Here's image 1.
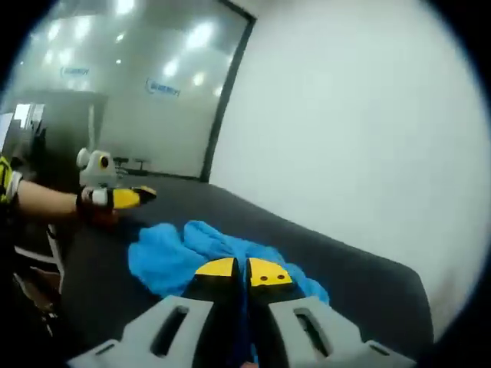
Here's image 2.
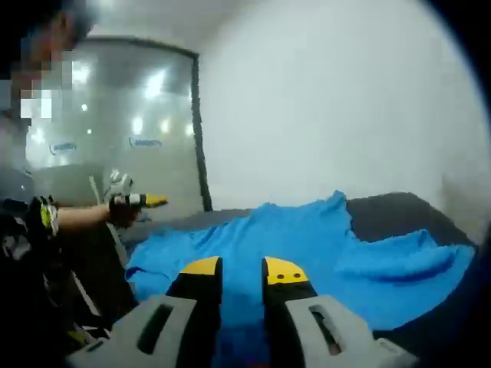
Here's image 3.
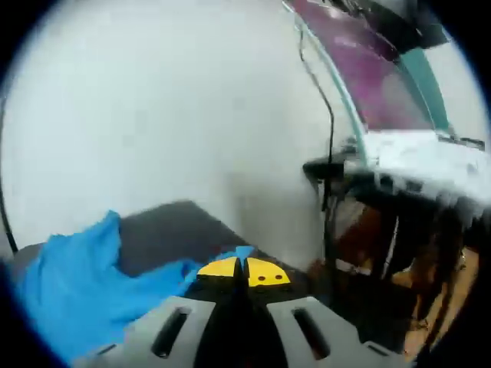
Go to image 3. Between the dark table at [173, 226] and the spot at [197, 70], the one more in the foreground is the dark table at [173, 226].
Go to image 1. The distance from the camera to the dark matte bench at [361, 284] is 22 cm.
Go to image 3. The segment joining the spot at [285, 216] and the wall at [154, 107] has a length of 87 cm.
